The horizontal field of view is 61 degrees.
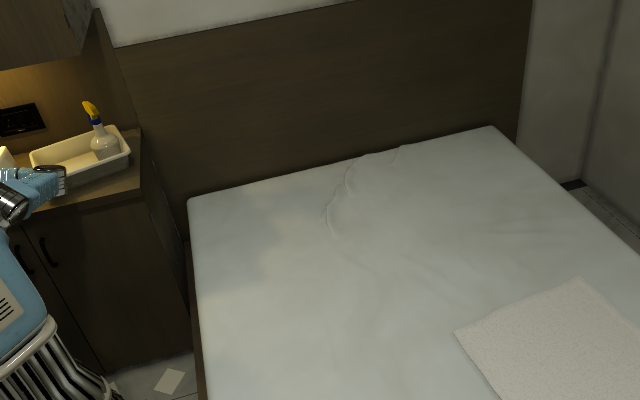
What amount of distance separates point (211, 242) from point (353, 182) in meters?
0.667

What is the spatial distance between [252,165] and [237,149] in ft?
0.360

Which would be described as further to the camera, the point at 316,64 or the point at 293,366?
the point at 316,64

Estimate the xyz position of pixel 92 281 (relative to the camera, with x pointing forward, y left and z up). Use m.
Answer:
(2.040, 0.856, -0.307)

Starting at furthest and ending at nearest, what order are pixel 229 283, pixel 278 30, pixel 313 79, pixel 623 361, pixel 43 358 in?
pixel 313 79 → pixel 278 30 → pixel 229 283 → pixel 623 361 → pixel 43 358

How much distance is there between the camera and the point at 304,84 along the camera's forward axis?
2.300m

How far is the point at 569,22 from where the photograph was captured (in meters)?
2.485

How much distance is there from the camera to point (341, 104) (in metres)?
2.399

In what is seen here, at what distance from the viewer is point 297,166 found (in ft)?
8.276

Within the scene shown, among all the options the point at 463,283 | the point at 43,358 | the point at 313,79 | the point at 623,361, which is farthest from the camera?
the point at 313,79

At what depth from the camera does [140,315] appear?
2195 millimetres

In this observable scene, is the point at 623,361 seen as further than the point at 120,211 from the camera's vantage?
No

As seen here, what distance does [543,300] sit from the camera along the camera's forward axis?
68.60 inches

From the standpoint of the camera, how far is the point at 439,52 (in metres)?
2.379

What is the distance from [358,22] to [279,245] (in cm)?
95.8

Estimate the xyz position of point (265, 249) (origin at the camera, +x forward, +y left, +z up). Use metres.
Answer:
(2.099, 0.211, -0.192)

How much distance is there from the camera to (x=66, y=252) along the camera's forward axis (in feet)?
6.366

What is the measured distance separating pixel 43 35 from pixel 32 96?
24.08 inches

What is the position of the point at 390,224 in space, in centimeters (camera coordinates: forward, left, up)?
(213.5, -27.8, -9.6)

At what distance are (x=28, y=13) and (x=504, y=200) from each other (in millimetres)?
1760

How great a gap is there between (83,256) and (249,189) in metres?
0.760

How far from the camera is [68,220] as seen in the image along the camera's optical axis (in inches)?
73.65
